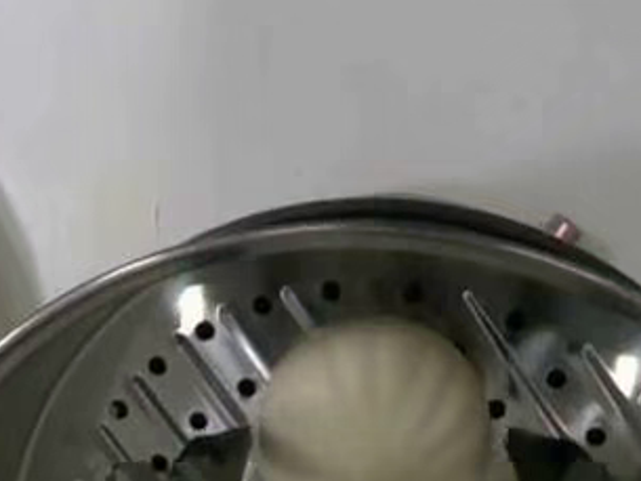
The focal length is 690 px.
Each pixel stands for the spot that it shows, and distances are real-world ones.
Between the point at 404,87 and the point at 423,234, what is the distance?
213 mm

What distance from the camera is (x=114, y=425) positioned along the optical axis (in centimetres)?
25.1

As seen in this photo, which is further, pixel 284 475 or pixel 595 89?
pixel 595 89

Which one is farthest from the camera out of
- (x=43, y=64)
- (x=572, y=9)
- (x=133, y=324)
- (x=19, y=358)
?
(x=43, y=64)

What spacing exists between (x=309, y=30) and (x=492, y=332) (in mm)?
209

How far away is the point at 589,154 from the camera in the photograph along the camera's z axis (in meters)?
0.35

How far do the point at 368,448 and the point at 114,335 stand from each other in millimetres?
97

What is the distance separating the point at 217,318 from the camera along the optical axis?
0.786ft

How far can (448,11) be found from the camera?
35.8 cm

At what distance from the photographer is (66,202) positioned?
1.306 feet

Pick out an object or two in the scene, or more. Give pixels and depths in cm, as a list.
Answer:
- baozi [368,412]: 22.5 cm
- perforated tray [625,385]: 22.2 cm

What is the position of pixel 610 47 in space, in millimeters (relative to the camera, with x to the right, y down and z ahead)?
(148, -98, 349)

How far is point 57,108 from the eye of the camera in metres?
0.39

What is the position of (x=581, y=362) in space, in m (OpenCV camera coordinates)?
(0.087, 0.041, 0.224)

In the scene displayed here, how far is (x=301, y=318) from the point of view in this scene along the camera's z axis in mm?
239

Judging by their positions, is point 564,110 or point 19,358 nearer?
point 19,358

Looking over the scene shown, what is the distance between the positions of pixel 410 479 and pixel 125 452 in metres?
0.11

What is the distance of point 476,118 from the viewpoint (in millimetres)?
361
